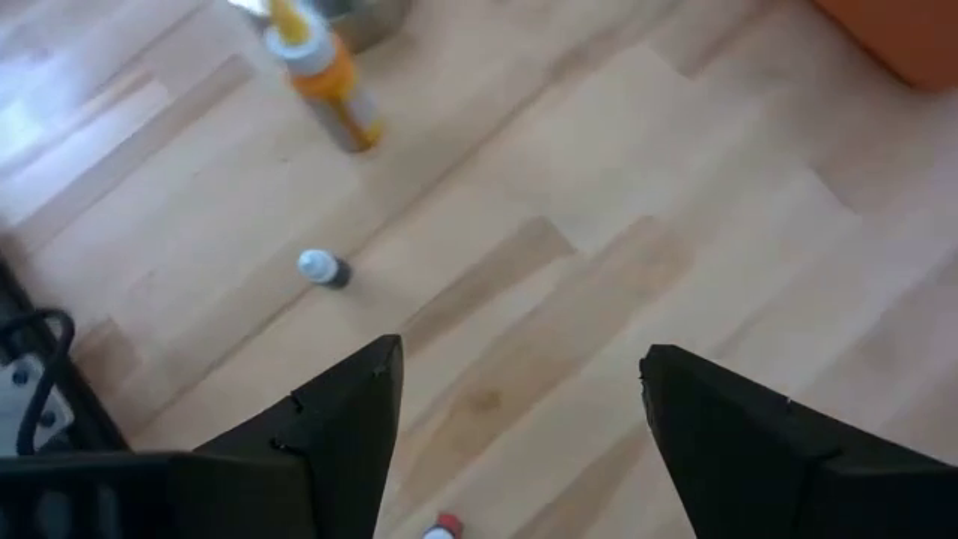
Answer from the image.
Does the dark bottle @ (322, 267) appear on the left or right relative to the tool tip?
Left
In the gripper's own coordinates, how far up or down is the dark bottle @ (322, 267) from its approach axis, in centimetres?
Down 3.1 cm
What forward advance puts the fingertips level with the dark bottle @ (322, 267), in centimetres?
15.2 cm
